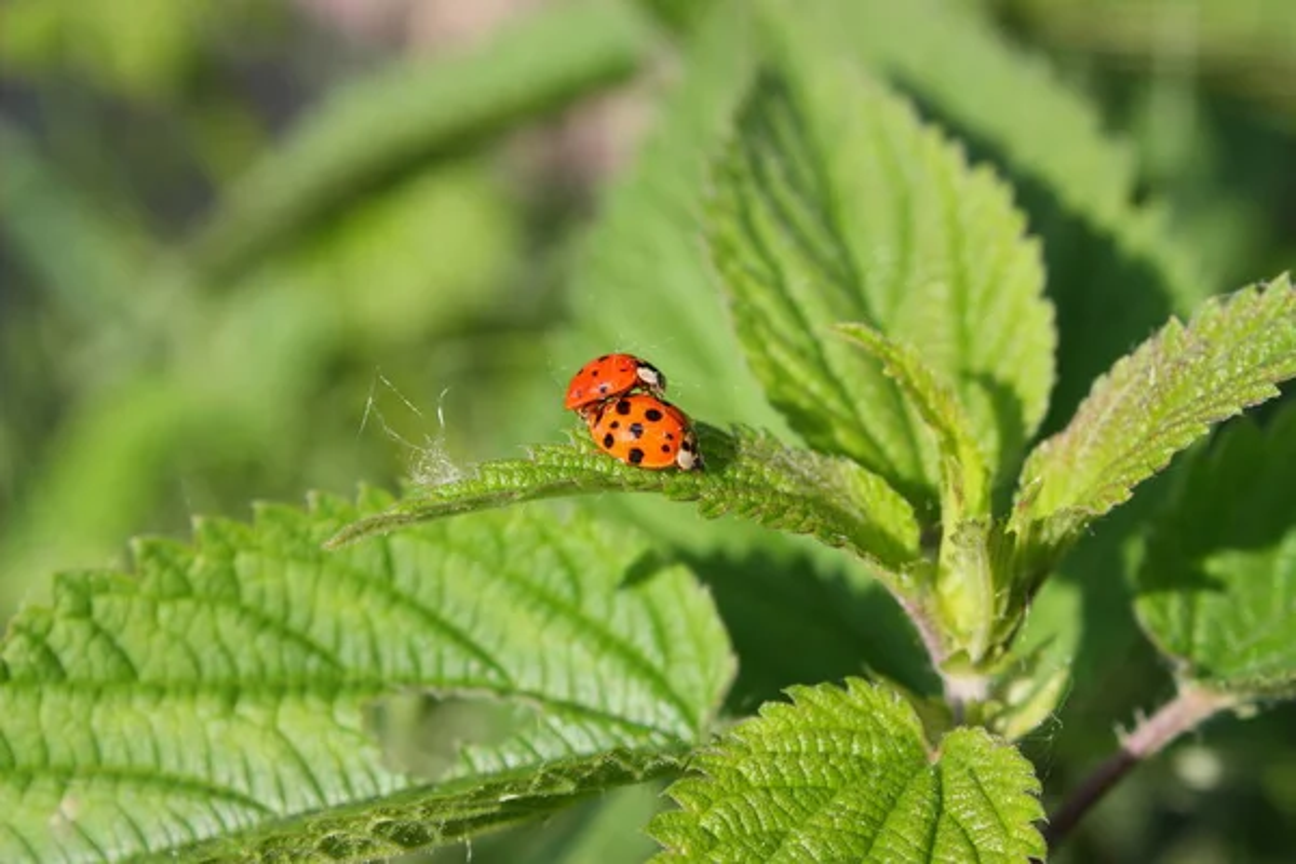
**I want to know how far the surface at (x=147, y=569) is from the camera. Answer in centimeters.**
Approximately 15.7 centimeters.

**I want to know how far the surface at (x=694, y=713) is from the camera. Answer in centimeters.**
Approximately 15.7 centimeters.

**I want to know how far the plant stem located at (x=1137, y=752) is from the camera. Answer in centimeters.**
Approximately 15.3 centimeters.

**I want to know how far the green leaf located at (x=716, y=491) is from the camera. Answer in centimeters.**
Approximately 13.9 centimeters.

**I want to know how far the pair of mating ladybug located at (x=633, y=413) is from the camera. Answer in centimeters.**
Approximately 14.9 centimeters.

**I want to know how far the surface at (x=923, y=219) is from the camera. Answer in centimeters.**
Approximately 18.1 centimeters.

